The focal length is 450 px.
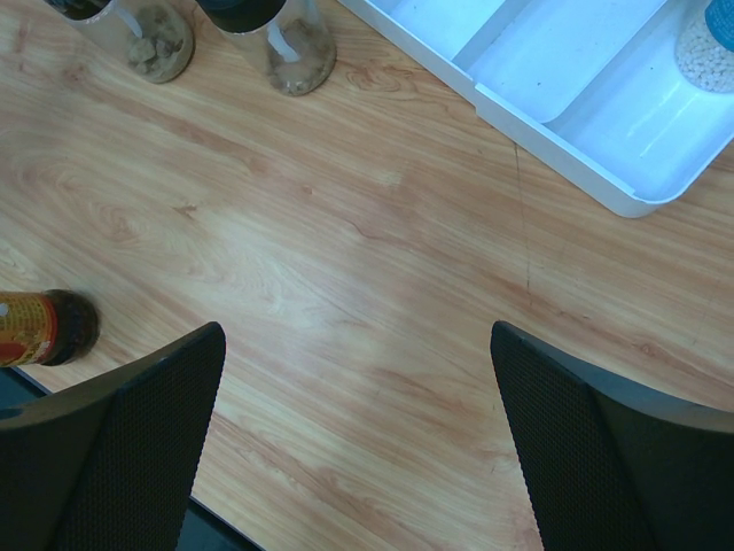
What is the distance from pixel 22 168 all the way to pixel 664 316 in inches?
22.31

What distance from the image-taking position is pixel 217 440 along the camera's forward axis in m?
0.352

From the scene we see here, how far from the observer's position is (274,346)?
347 millimetres

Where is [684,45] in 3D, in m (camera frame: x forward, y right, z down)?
(0.276, 0.203, -0.144)

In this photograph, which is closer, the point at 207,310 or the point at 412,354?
the point at 412,354

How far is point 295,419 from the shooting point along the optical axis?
1.106 feet

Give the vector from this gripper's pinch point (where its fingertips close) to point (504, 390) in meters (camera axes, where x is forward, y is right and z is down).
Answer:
(-0.010, 0.046, 0.016)

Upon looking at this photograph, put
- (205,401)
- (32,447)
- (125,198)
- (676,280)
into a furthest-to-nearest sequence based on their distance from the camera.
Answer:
(125,198)
(676,280)
(205,401)
(32,447)

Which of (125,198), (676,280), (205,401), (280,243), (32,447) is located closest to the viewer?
(32,447)

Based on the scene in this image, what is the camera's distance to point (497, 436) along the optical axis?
11.78 inches

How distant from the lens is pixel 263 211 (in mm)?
361

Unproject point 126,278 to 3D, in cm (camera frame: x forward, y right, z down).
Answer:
(39.0, -20.8, 0.4)

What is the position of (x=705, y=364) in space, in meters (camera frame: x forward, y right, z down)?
(0.271, 0.213, 0.056)

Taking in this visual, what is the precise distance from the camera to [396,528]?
1.017 ft

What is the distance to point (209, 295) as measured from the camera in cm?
36.6

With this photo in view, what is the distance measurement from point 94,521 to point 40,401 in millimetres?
25

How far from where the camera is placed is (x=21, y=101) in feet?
1.455

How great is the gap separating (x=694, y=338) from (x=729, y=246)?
0.202ft

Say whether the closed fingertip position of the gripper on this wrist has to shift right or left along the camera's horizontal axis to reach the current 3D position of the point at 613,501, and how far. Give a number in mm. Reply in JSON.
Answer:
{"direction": "right", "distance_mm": 46}

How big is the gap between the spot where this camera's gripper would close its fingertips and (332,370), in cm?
19.3

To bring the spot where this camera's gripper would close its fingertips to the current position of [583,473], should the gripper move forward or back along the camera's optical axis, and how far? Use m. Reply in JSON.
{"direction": "back", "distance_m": 0.060}

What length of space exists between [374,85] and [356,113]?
2.6 centimetres

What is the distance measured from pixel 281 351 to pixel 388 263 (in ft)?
0.353

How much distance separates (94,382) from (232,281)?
274 mm

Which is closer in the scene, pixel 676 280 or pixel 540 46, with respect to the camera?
pixel 676 280

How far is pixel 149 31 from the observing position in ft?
1.142

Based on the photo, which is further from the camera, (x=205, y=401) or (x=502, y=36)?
(x=502, y=36)
